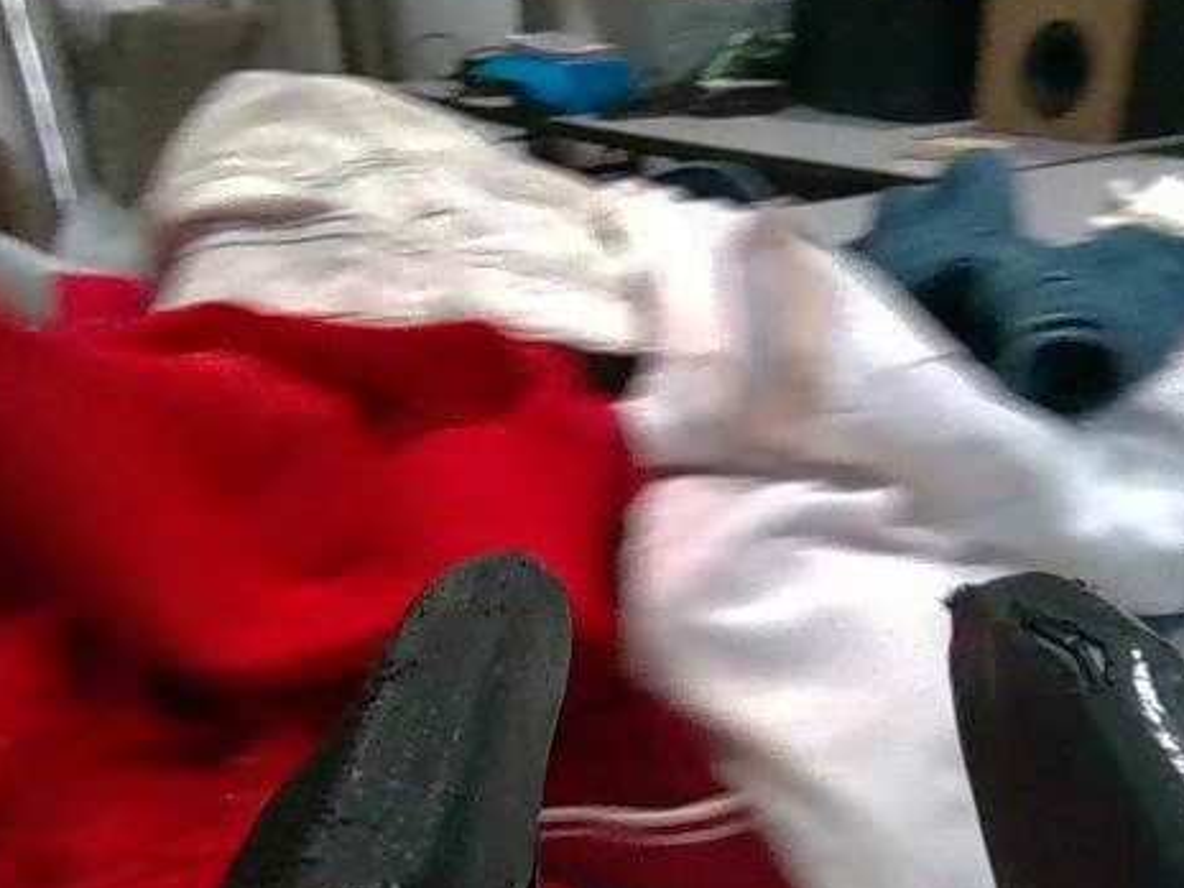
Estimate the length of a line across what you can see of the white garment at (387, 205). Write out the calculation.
Actual span ≈ 15.7 cm
Endpoints: (150, 182), (618, 228)
Span in pixels = √((618 - 150)² + (228 - 182)²) = 470 px
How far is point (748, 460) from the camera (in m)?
0.27
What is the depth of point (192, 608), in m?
0.18
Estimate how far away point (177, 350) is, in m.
0.25
